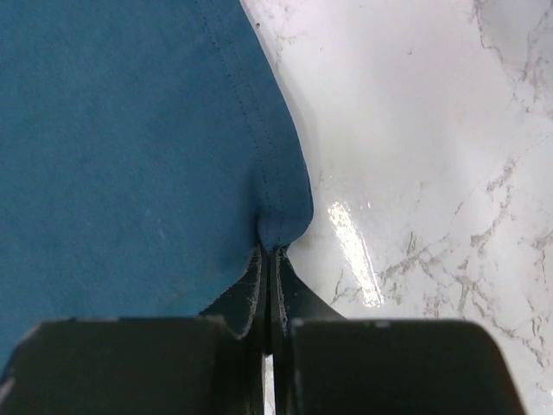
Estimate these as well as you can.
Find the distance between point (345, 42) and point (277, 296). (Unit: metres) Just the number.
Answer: 0.114
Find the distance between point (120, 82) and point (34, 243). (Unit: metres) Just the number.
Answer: 0.086
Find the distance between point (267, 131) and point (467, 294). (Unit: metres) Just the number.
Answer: 0.115
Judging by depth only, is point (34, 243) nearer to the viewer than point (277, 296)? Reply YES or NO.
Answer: NO
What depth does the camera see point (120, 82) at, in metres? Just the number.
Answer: 0.150
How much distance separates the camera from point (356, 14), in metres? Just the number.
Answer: 0.144
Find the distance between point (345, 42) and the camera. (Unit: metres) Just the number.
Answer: 0.145
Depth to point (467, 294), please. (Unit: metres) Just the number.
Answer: 0.150
